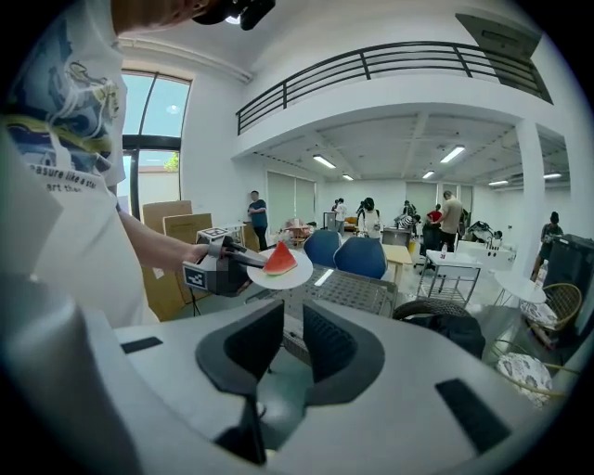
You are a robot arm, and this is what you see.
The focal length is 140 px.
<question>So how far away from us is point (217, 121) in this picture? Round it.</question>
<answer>8 feet</answer>
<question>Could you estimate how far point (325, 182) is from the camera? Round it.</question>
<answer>22 feet</answer>
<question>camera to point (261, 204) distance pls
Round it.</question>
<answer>12 feet</answer>
